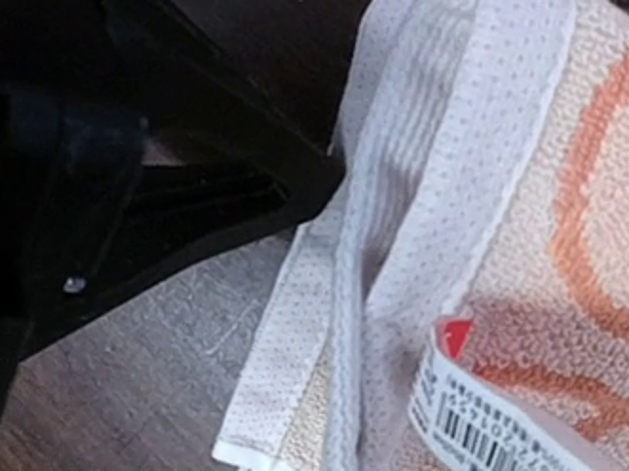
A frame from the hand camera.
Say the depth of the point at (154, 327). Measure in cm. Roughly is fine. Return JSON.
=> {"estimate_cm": 17}
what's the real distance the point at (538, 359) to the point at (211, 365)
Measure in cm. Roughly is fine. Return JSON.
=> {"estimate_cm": 9}
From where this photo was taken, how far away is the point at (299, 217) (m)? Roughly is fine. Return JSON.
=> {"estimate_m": 0.14}
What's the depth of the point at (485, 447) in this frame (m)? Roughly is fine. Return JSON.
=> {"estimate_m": 0.09}
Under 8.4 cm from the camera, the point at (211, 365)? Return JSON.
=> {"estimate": false}
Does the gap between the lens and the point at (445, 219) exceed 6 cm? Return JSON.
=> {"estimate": true}
